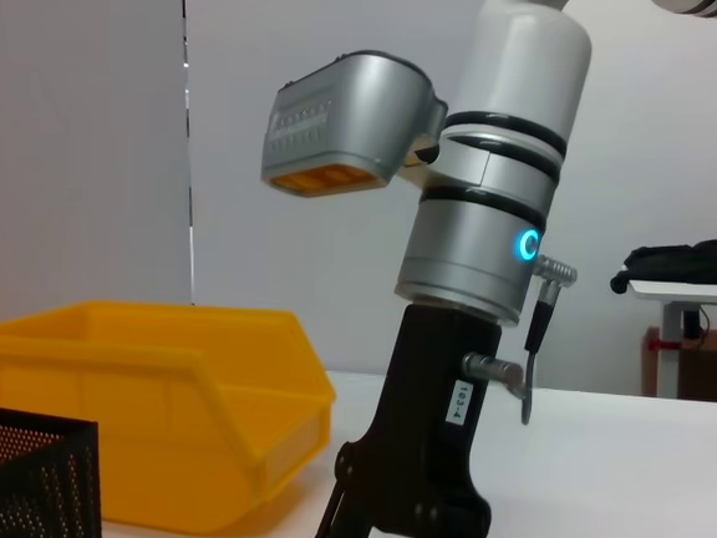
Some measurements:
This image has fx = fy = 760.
(1) Pick the farther one: the yellow bin at pixel column 138, row 410 or the point at column 567, row 309.
Solution: The point at column 567, row 309.
(2) Now find how far the yellow bin at pixel column 138, row 410 is from the point at column 695, row 80. In cm, please.
Solution: 216 cm.
(3) What's the camera's distance to the point at column 693, row 99 (cm)?
Solution: 222 cm.
(4) Please report the distance between the lens and the point at column 380, row 369. In cm, please.
Solution: 84 cm.
(5) How far does the camera sit from the point at column 56, row 492 (cm)?
Solution: 32 cm.
